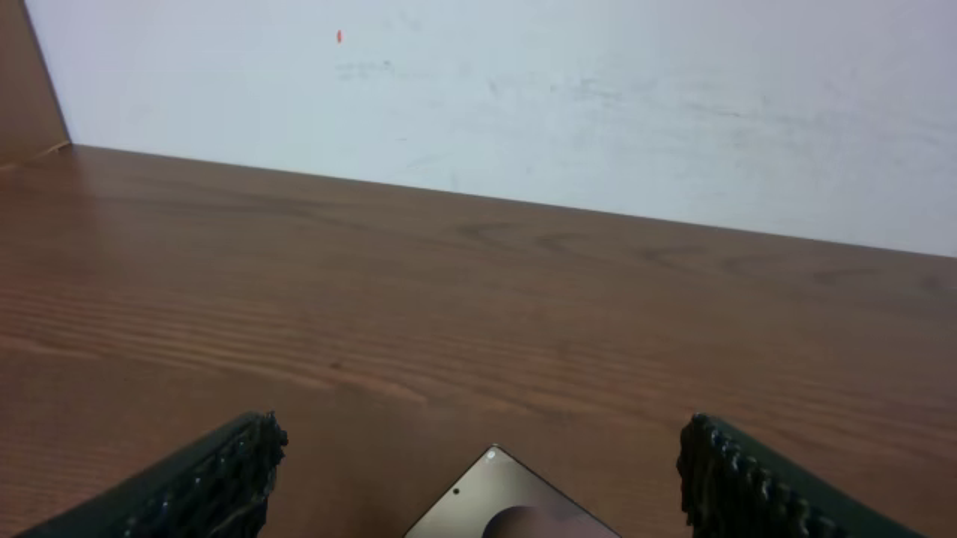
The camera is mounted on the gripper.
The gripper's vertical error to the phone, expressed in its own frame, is 6.0 in down.
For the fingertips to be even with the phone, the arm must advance 4.1 in.
